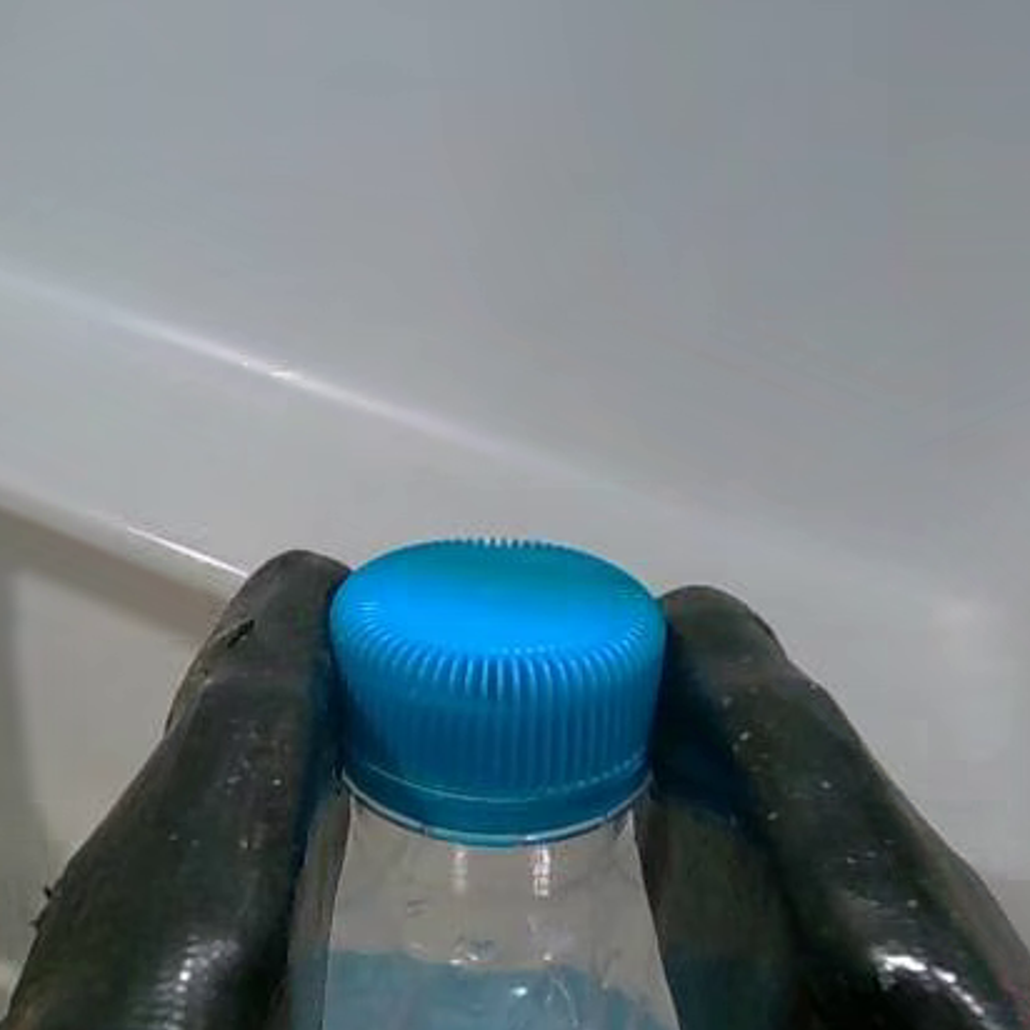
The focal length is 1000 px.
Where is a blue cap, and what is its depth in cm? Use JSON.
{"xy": [496, 676], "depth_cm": 7.6}
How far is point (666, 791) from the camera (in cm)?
8.4
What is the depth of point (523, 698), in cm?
7.6
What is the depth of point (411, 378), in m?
0.216
